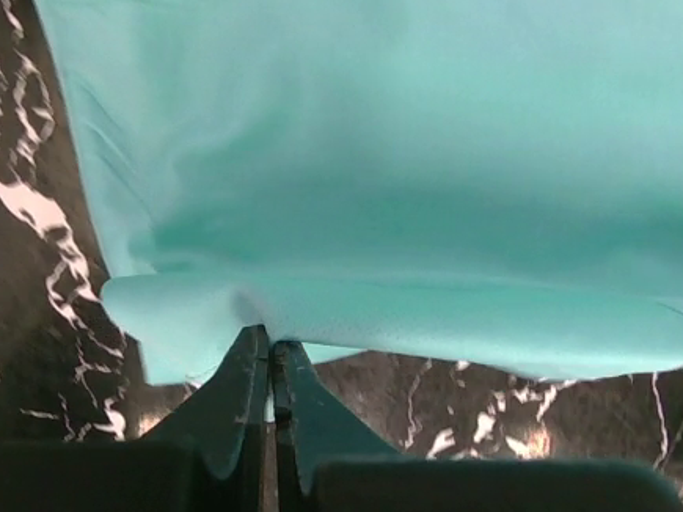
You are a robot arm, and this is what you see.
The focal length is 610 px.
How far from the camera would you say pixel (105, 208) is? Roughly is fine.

roughly 209 millimeters

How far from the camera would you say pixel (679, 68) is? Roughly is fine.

roughly 203 millimeters

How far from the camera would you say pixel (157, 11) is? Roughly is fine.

roughly 182 millimeters

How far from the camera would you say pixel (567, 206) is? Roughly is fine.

roughly 218 millimeters

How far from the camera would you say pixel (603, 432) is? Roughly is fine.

roughly 273 millimeters

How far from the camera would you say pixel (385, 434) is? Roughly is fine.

roughly 265 millimeters

